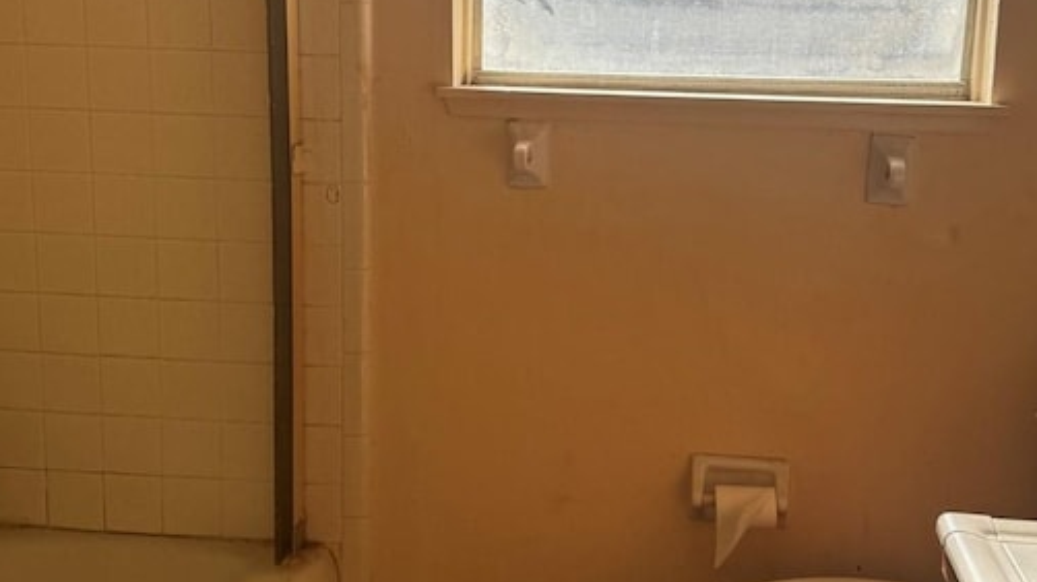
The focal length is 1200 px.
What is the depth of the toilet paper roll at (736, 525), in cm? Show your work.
Endpoints: (718, 485), (718, 568)
True size ≈ 14.5 cm
Apparent size = 568 - 485 = 83 px
Distance from the camera = focal length · true size / apparent size = 1200 · 14.5 / 83 = 209.6 cm
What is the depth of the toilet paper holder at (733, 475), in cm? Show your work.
Endpoints: (688, 483), (789, 488)
True size ≈ 17.8 cm
Apparent size = √((789 - 688)² + (488 - 483)²) = 101 px
Distance from the camera = focal length · true size / apparent size = 1200 · 17.8 / 101 = 211.5 cm
